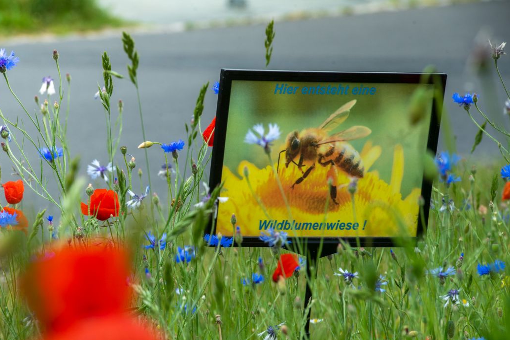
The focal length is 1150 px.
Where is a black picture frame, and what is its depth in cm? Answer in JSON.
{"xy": [325, 79], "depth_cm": 161.2}
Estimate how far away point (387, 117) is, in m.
1.643
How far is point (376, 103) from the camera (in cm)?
164.0
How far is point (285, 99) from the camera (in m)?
1.613
